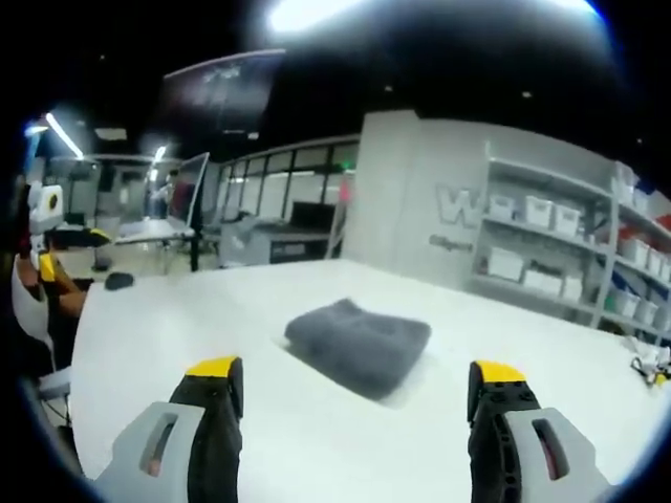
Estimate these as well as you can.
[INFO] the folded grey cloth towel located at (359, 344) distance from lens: 1.0 feet
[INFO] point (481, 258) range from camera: 6.9 feet
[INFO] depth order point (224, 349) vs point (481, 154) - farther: point (481, 154)
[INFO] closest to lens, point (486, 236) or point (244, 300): point (244, 300)
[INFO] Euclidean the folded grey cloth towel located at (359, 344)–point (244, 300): 1.0 feet
